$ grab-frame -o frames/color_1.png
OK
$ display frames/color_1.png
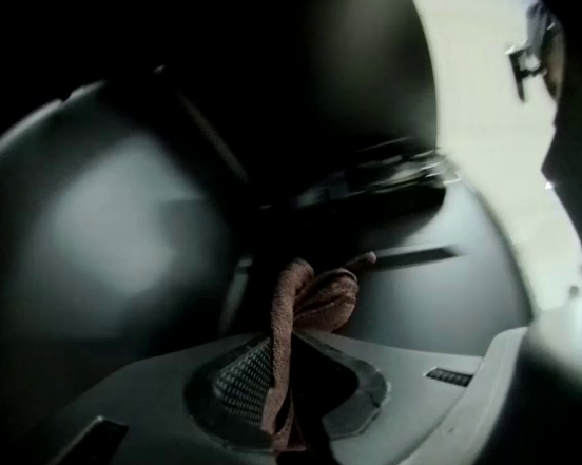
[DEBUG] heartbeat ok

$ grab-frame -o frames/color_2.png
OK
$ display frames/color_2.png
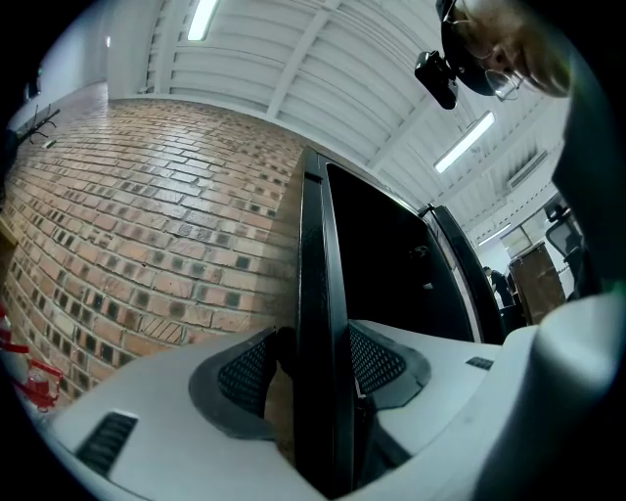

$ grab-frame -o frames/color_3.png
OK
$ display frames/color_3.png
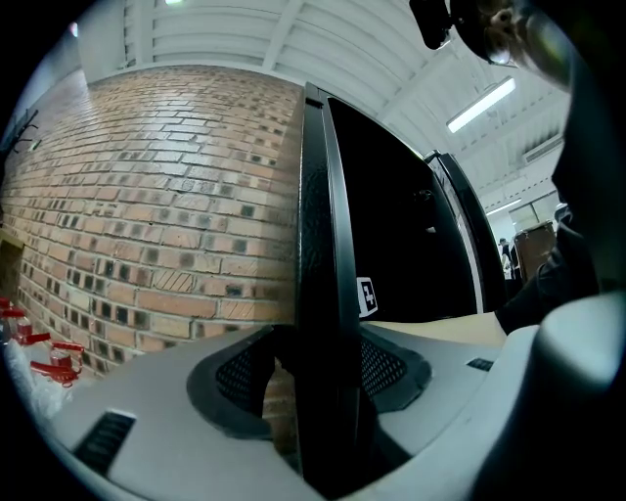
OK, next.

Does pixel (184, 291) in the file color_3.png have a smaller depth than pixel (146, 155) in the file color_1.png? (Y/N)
N.
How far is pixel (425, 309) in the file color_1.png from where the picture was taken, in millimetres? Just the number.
108
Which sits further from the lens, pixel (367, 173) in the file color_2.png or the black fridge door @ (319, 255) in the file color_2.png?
pixel (367, 173) in the file color_2.png
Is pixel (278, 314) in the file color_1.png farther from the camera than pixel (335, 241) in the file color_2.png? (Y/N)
N.
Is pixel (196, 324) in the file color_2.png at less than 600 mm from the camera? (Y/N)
Y.
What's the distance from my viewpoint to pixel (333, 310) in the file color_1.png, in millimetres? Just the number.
112
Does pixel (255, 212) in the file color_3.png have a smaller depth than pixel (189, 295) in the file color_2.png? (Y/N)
N.
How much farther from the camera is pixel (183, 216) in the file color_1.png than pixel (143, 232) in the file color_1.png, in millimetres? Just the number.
42
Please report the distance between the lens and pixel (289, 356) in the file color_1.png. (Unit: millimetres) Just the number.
89
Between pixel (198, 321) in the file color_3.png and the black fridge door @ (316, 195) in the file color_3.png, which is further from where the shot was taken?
pixel (198, 321) in the file color_3.png
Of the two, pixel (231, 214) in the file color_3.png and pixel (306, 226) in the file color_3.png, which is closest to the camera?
pixel (306, 226) in the file color_3.png
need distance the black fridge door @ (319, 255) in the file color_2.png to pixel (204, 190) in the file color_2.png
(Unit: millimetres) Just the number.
619
